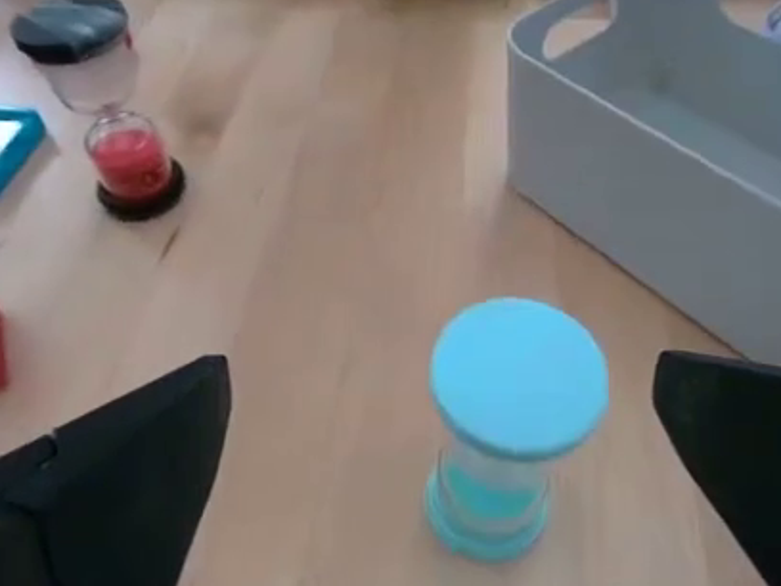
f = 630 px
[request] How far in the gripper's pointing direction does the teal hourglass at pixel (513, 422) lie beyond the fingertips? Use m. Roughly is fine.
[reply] around 0.03 m
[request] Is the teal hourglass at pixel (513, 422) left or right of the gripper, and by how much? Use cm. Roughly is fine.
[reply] right 2 cm
